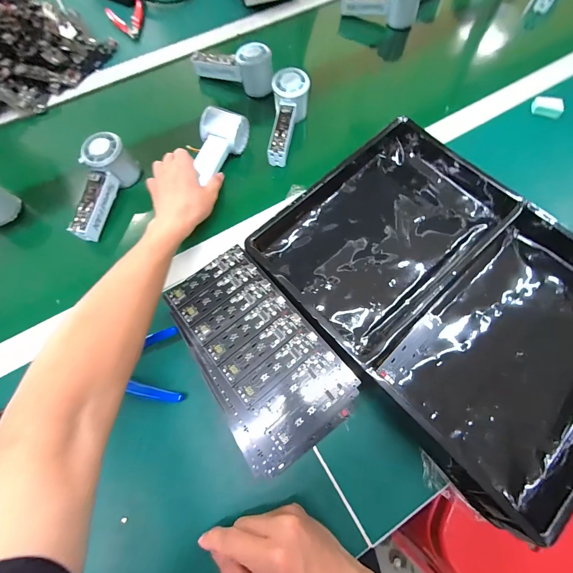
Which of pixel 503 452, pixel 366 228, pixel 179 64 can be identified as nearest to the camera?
pixel 503 452

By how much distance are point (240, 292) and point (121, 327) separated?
0.12 meters

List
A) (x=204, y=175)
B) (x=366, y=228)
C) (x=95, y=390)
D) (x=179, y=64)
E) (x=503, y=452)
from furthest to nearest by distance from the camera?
(x=179, y=64) > (x=204, y=175) > (x=366, y=228) > (x=503, y=452) > (x=95, y=390)

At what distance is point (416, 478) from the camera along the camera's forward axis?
299mm

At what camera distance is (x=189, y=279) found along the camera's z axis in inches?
12.69

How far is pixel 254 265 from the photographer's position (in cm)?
32.5

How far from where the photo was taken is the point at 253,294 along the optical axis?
1.029ft

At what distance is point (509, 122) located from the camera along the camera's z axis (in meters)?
0.50

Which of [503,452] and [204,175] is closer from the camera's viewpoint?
[503,452]

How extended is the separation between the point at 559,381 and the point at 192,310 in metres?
0.37

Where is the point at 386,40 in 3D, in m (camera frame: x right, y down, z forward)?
(0.217, -0.537, 0.637)

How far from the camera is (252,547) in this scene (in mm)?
233

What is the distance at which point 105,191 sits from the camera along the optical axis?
1.373 feet

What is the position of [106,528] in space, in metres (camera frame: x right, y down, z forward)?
(-0.173, 0.232, 0.286)

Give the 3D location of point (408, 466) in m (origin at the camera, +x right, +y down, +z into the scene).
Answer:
(0.125, 0.185, 0.304)

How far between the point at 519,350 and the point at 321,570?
0.27 meters

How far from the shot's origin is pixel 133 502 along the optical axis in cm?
30.1

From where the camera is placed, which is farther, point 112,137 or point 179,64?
point 179,64

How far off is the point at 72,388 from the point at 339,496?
26.2 cm

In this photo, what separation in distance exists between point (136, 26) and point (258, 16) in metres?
0.25

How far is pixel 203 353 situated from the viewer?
11.54 inches

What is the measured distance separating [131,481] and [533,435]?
39.7 cm
